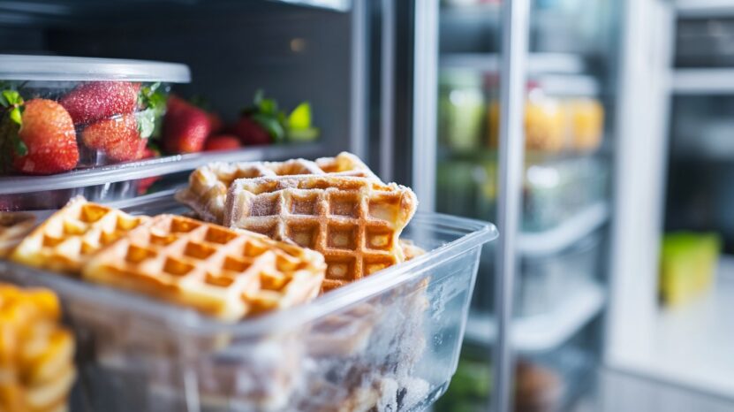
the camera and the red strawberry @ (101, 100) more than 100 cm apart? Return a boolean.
false
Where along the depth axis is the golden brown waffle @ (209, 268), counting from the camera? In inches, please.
It's 19.3 in away.
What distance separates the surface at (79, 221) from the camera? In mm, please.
Roughly 527 mm.
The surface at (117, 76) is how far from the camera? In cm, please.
Depth: 59.1 cm.
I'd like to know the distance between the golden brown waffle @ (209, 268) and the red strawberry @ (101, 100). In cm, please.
I'd say 15.2 cm.
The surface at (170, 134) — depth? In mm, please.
I'd estimate 697 mm.
